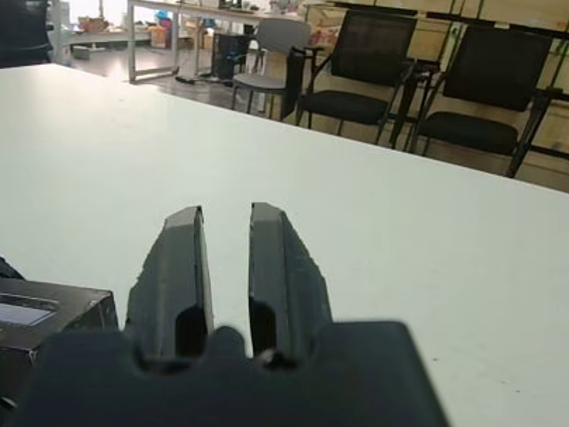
How far from the camera would you say the white table at (361, 212) is (meters)? Just the number.
0.45

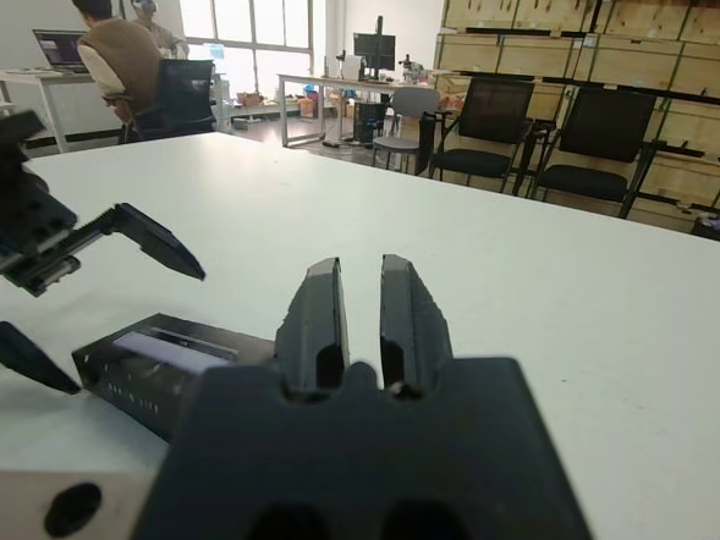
How far from the camera would you say the seated person at (119, 60) is (meters)? Just the number.
1.88

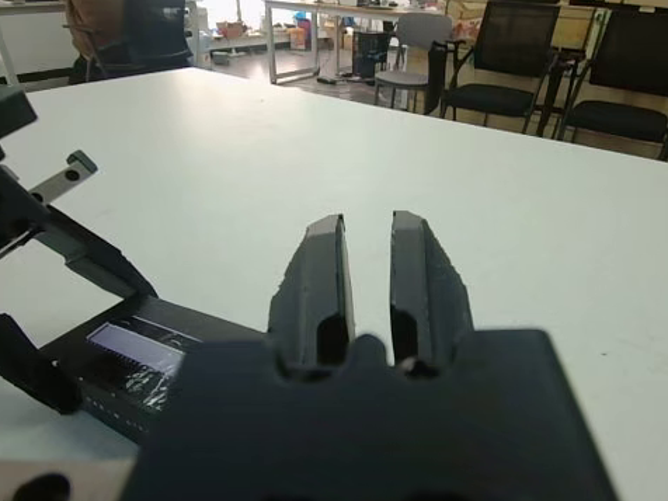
How far from the camera would you say pixel (507, 288) is (meters)? Just the number.
0.28

